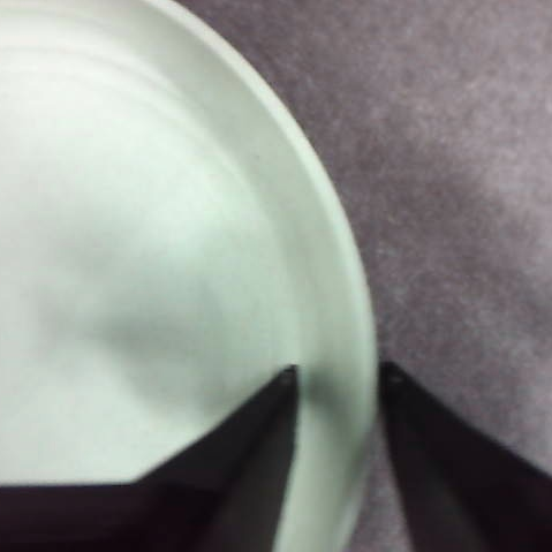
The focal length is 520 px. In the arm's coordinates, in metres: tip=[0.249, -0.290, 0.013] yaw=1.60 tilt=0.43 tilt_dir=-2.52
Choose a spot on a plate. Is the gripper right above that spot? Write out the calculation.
Plate: pixel (163, 251)
Where the gripper would land: (341, 381)
Gap right in the image ≈ -0.056 m
Gap up in the image ≈ 0.035 m
Image right, in the arm's axes = (cos(yaw), sin(yaw)) = (cos(1.60), sin(1.60)) = (-0.029, 1.000)
Image up, in the arm's axes = (-sin(yaw), cos(yaw)) = (-1.000, -0.029)
Move = gap right × image right + gap up × image up = -0.056 × (-0.029, 1.000) + 0.035 × (-1.000, -0.029) = (-0.033, -0.057) m
Target = tip + move = (0.249, -0.290) + (-0.033, -0.057) = (0.216, -0.347) m
Distance to move = √((-0.033)² + (-0.057)²) = 0.066 m
Lined up (within 0.02 m)? 0.066 ≥ 0.02, so no
